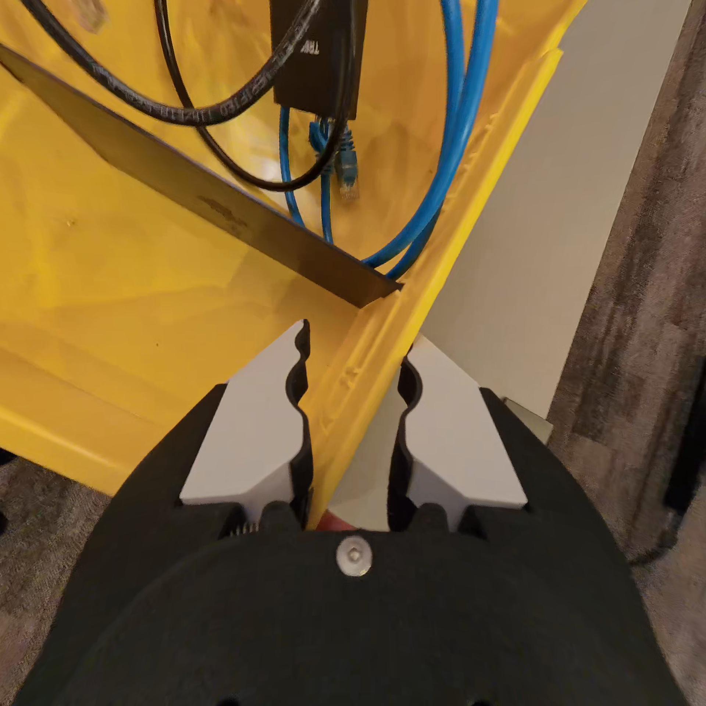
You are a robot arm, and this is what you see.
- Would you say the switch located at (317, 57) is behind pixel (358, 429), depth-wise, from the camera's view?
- yes
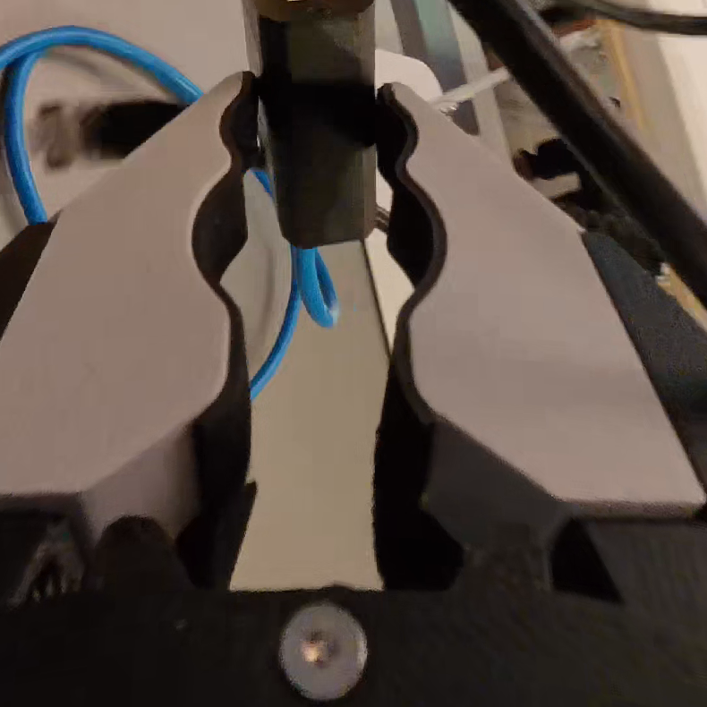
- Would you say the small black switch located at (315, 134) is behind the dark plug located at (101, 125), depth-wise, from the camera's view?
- no
